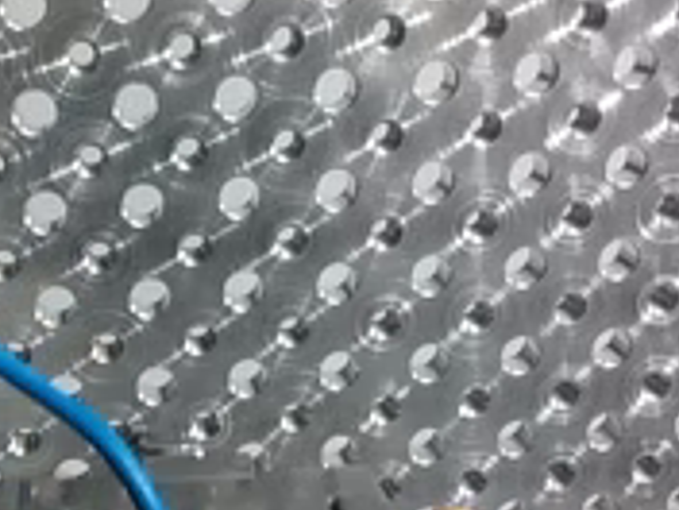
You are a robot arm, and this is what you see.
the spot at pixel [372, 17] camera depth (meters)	0.24
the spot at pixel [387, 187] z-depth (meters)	0.25
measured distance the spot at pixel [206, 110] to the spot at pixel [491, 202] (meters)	0.06
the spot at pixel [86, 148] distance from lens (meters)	0.23
